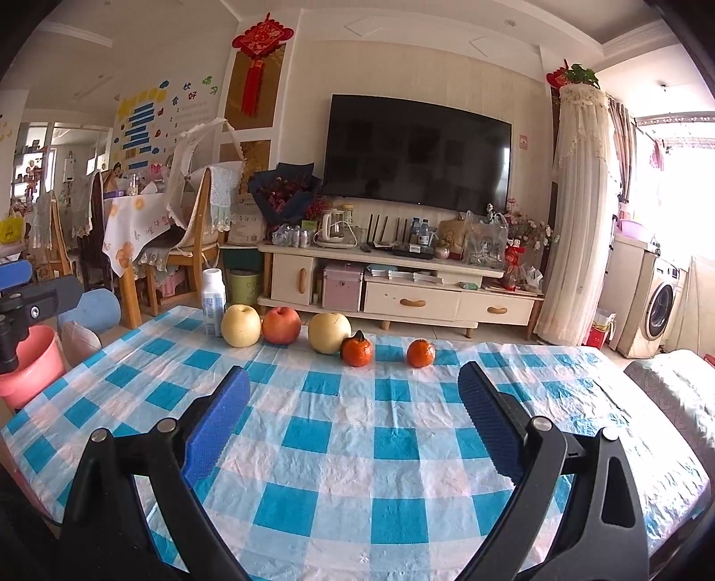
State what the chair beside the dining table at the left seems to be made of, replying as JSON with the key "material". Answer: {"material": "wood"}
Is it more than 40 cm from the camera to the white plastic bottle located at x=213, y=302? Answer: Yes.
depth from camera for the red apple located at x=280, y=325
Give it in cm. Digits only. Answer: 49.6
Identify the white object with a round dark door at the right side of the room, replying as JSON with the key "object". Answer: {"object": "washing machine"}
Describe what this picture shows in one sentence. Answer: A robot gripper's two fingers reach over a table with a blue and white checked cover, where a row of fruit and a bottle stand in a bright, furnished living room.
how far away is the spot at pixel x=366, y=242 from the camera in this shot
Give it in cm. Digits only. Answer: 175.4
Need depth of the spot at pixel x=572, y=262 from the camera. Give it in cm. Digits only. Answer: 127.2
